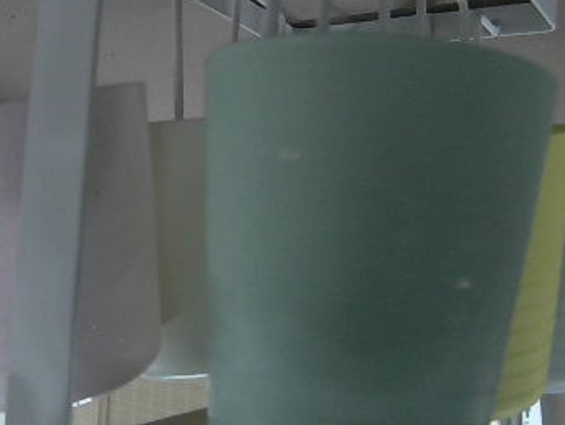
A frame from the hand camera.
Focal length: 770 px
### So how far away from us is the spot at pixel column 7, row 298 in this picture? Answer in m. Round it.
0.20

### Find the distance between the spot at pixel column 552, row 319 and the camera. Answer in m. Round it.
0.23

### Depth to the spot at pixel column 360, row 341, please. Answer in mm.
139

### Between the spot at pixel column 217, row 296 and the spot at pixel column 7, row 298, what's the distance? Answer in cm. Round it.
7

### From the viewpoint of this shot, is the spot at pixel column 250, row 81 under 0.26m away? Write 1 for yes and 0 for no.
1

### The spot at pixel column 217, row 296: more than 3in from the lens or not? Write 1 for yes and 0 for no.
1

